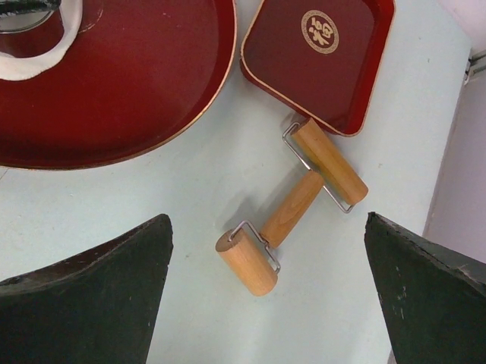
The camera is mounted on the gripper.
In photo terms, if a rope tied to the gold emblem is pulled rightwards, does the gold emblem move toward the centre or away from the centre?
away from the centre
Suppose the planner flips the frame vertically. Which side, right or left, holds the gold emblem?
right
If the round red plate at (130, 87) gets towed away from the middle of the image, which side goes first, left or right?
left
